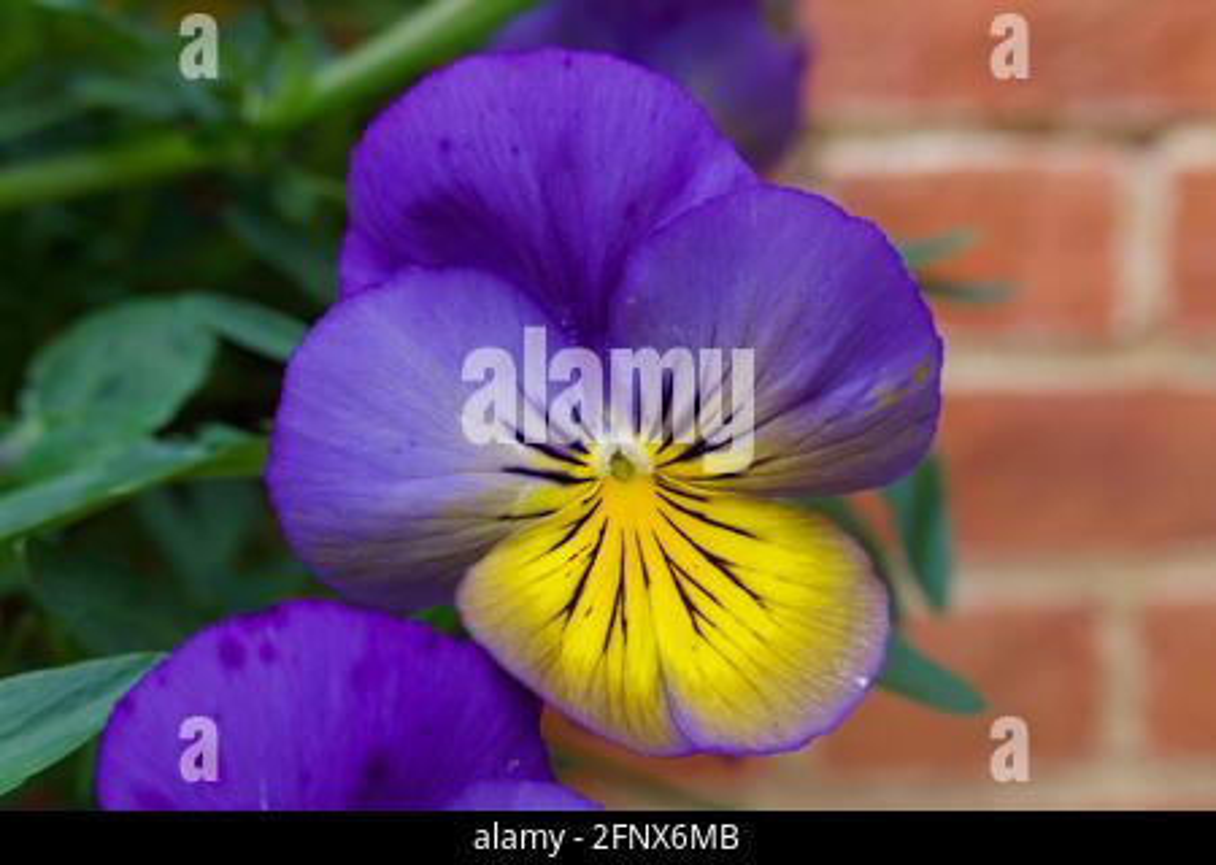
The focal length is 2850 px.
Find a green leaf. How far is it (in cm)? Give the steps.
Position in the image: (120, 371)
Edge pixels: (22, 412), (209, 333)
Size in the image = sqrt((209 - 22)^2 + (412 - 333)^2) = 203 px
Real size ≈ 2.1 cm
Distance from the camera = focal length * real size / size in the image = 2850 * 2.1 / 203 = 29.5 cm
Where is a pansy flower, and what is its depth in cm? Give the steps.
Position in the image: (603, 504)
Edge pixels: (409, 93), (820, 731)
Size in the image = sqrt((820 - 409)^2 + (731 - 93)^2) = 759 px
Real size ≈ 5.8 cm
Distance from the camera = focal length * real size / size in the image = 2850 * 5.8 / 759 = 21.8 cm
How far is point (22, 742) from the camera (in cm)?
21.1
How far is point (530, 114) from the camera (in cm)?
21.6
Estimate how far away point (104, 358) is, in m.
0.30
